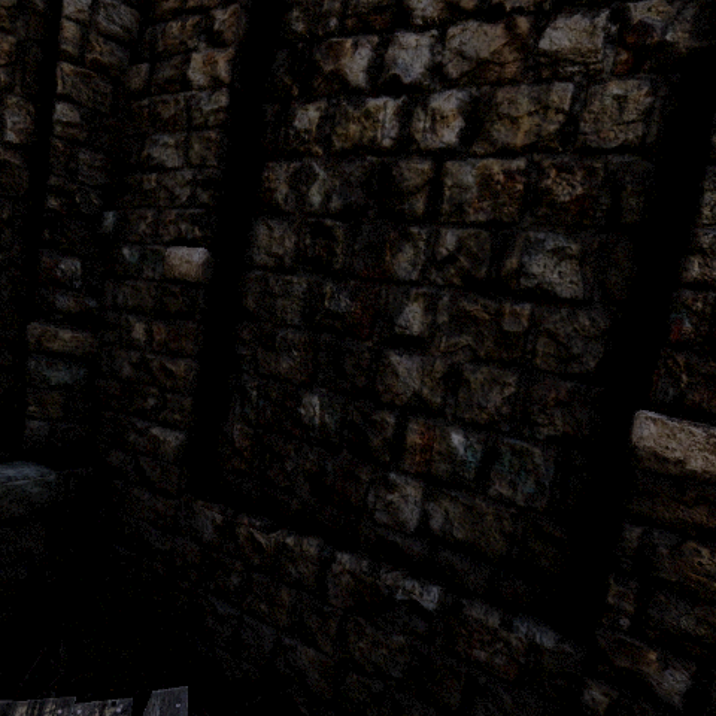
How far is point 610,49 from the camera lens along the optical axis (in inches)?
131

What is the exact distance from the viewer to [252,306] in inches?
170

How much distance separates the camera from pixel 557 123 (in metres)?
3.42

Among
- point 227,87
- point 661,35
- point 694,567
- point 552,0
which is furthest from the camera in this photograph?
point 227,87

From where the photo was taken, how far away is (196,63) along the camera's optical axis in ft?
14.2

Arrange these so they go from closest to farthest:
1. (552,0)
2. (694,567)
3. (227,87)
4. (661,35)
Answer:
(694,567)
(661,35)
(552,0)
(227,87)

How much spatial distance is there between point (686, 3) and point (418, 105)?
1635 millimetres

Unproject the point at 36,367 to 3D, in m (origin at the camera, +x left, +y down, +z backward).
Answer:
(3.13, 0.11, -4.44)

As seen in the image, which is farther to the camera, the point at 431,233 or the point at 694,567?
the point at 431,233

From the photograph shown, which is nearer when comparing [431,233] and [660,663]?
[660,663]

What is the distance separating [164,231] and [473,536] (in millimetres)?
3725

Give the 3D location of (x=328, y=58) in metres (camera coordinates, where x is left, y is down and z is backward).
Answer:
(0.26, -2.41, -4.14)

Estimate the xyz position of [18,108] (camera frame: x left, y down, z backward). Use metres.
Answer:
(3.16, -2.29, -4.44)

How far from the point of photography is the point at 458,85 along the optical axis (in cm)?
370

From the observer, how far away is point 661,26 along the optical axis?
3.24 metres

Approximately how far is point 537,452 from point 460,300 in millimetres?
1207

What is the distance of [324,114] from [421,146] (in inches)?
36.5

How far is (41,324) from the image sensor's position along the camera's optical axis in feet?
14.5

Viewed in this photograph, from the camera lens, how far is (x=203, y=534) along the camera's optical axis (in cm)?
415

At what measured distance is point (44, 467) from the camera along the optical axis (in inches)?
166

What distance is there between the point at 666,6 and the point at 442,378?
2602 millimetres

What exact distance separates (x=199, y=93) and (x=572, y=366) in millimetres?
3800

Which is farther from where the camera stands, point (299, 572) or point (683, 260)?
point (299, 572)
